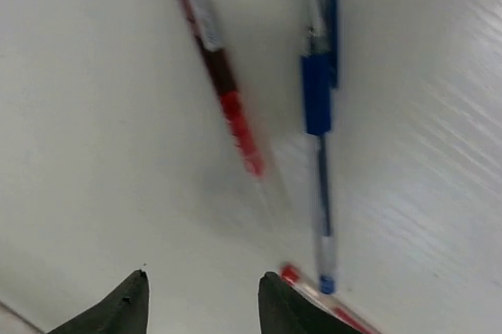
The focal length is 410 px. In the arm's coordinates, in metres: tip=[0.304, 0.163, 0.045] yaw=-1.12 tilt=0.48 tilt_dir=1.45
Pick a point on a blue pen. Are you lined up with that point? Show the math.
Blue pen: at (320, 102)
Where the gripper would land: (253, 201)
Offset right in the image ≈ 0.025 m
Offset up in the image ≈ 0.054 m
Image right, in the arm's axes = (cos(yaw), sin(yaw)) = (cos(-1.12), sin(-1.12)) = (0.436, -0.900)
Image up, in the arm's axes = (-sin(yaw), cos(yaw)) = (0.900, 0.436)
Move = offset right × image right + offset up × image up = 0.025 × (0.436, -0.900) + 0.054 × (0.900, 0.436) = (0.059, 0.001) m
New position = tip + move = (0.304, 0.163) + (0.059, 0.001) = (0.363, 0.164) m
Length of the move = √(0.059² + 0.001²) = 0.059 m
Lined up (within 0.02 m)? 0.059 ≥ 0.02, so no
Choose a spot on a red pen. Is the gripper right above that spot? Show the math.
Red pen: at (219, 71)
Where the gripper would land: (253, 201)
Offset right in the image ≈ -0.015 m
Offset up in the image ≈ 0.061 m
Image right, in the arm's axes = (cos(yaw), sin(yaw)) = (cos(-1.12), sin(-1.12)) = (0.436, -0.900)
Image up, in the arm's axes = (-sin(yaw), cos(yaw)) = (0.900, 0.436)
Move = offset right × image right + offset up × image up = -0.015 × (0.436, -0.900) + 0.061 × (0.900, 0.436) = (0.048, 0.040) m
New position = tip + move = (0.304, 0.163) + (0.048, 0.040) = (0.352, 0.203) m
Length of the move = √(0.048² + 0.040²) = 0.062 m
Lined up (within 0.02 m)? 0.062 ≥ 0.02, so no
